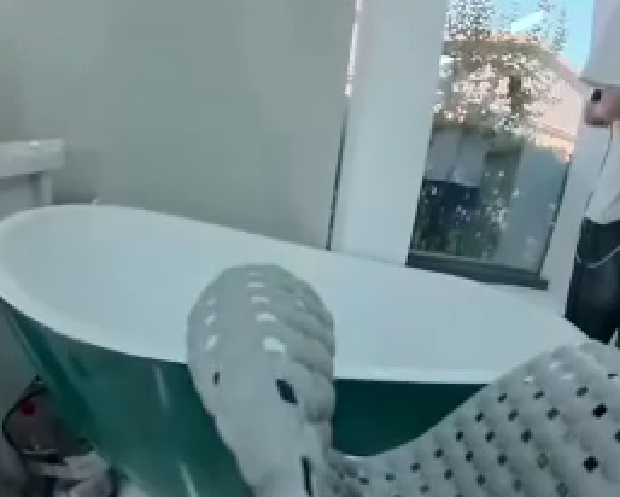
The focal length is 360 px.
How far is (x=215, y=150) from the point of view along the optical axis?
43.12 inches

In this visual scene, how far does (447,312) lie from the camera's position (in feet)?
3.13

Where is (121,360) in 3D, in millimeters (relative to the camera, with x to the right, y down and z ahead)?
(-185, 105, 318)

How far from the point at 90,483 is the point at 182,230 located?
0.66 meters

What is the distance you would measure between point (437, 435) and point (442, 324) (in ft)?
2.27

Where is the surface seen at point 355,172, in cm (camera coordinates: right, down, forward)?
(13.3, -22.3, 107.1)

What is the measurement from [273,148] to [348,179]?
9.66 inches

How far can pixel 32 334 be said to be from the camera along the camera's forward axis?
33.1 centimetres

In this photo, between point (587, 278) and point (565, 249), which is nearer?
point (587, 278)

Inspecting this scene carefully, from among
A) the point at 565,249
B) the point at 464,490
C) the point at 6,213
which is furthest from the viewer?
the point at 565,249

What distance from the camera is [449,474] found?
0.26 metres

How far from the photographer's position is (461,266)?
143.4 cm

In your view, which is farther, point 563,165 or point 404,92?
point 563,165

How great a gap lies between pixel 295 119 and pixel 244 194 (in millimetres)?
275

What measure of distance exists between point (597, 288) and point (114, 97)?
146.8 centimetres

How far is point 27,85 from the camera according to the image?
0.95 metres

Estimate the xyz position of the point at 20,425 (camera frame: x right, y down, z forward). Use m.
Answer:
(-0.677, 0.384, 0.633)

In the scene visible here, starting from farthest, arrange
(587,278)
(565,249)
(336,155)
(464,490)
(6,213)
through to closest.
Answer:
1. (565,249)
2. (336,155)
3. (587,278)
4. (6,213)
5. (464,490)

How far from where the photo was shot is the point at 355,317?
0.93 m

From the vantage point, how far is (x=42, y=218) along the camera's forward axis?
0.61 meters

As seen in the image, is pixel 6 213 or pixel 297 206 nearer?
pixel 6 213

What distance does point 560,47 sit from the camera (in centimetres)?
111.8

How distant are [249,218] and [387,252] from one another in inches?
17.49
